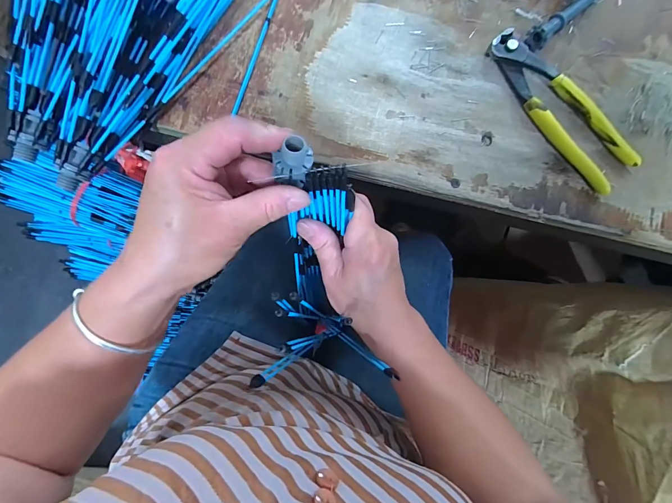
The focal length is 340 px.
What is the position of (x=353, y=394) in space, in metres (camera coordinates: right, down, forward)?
(0.018, 0.155, 0.365)

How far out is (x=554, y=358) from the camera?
45.5 centimetres

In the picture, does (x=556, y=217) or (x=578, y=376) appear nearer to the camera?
(x=556, y=217)

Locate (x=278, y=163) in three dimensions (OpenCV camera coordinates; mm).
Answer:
(-33, -52, 199)

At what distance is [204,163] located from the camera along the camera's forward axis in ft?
0.58

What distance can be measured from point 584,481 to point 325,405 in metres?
0.36

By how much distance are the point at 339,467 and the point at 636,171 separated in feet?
1.17

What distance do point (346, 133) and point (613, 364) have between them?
1.220 feet

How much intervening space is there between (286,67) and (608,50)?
1.005ft

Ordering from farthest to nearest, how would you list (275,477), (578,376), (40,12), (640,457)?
(578,376)
(640,457)
(40,12)
(275,477)

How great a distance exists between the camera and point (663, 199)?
12.33 inches

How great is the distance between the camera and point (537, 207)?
30.0 cm

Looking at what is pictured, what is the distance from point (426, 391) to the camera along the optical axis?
25.3 cm

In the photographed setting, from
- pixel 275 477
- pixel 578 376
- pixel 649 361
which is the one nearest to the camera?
pixel 275 477

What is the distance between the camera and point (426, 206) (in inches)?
41.41

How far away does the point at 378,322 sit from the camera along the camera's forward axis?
249 millimetres

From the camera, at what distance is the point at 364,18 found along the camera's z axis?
1.014 feet

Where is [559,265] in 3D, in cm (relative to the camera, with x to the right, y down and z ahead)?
(52.2, 3.2, 79.3)

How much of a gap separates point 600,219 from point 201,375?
0.42 metres

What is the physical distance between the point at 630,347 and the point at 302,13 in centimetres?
47.1

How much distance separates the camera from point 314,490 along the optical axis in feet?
0.57

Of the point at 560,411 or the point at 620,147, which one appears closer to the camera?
the point at 620,147

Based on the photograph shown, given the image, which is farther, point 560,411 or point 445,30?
point 560,411
